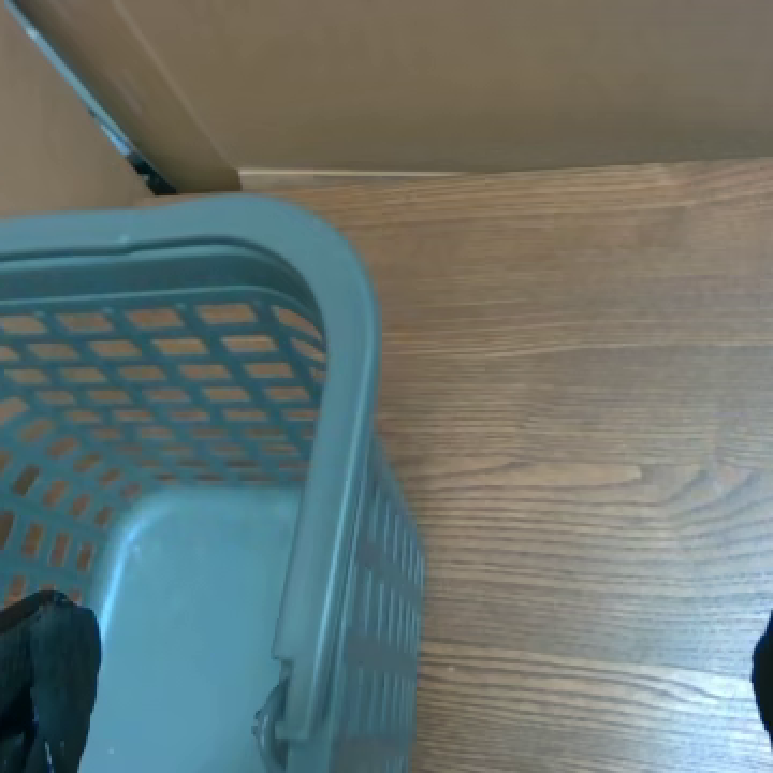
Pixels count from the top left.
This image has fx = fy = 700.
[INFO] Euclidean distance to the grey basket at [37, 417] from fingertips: 0.370 meters
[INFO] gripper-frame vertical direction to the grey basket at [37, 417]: down
